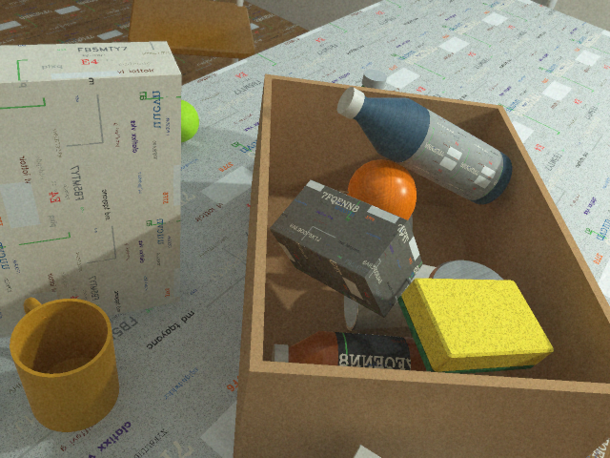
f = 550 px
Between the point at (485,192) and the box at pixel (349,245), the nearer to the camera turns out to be the box at pixel (349,245).
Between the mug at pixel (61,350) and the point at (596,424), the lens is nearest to the point at (596,424).
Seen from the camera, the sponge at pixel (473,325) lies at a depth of 44.0 centimeters.
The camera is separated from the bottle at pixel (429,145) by 57.7 centimeters.
